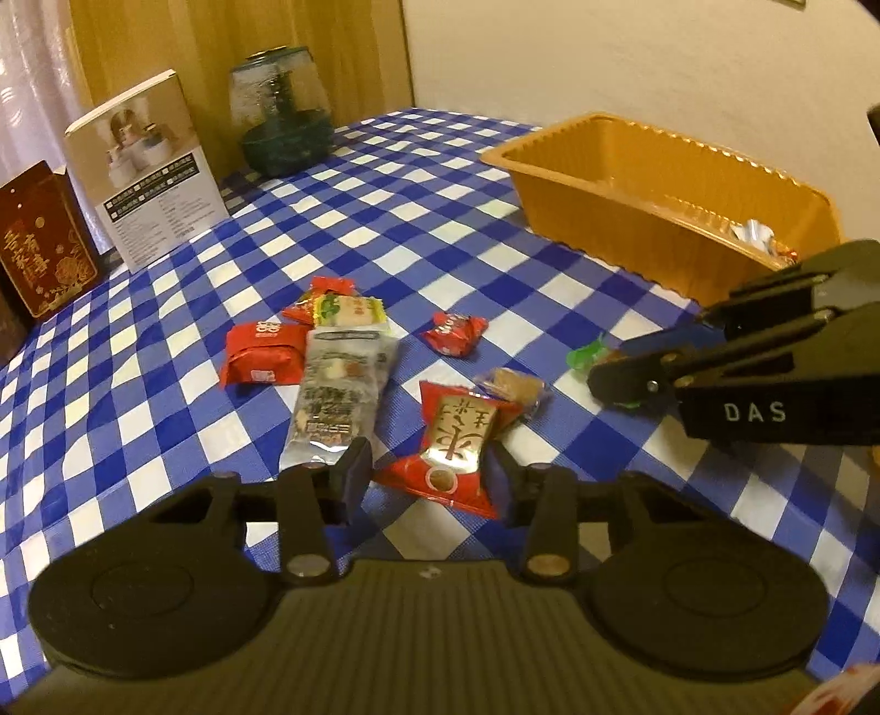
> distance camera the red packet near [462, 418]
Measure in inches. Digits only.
5.9
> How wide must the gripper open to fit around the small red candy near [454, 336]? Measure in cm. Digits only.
3.0
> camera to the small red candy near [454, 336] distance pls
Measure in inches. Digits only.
8.4
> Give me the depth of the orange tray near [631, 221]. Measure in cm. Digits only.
21.9
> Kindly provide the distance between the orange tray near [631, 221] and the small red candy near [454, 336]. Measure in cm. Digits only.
13.1
